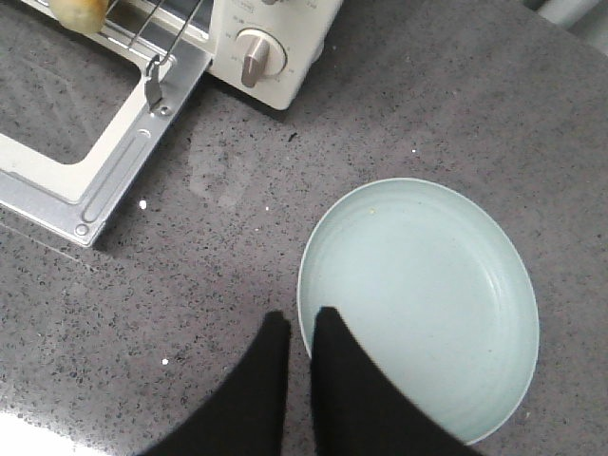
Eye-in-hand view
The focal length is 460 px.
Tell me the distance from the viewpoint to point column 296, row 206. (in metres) 0.37
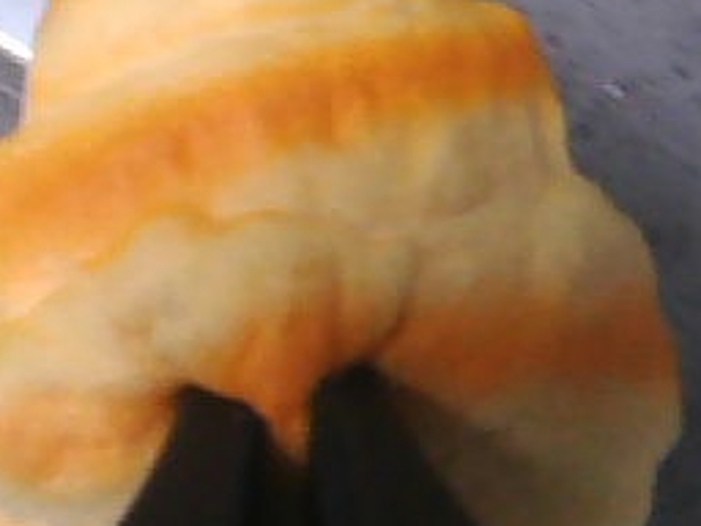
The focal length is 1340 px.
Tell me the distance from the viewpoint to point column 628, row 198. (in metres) 0.33
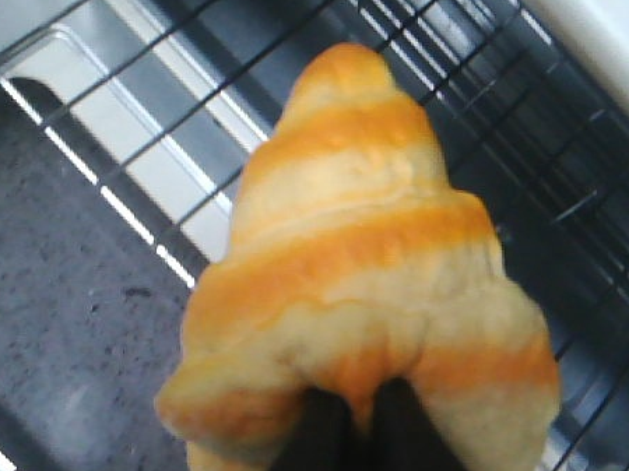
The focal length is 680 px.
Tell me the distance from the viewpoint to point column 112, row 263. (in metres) 0.27
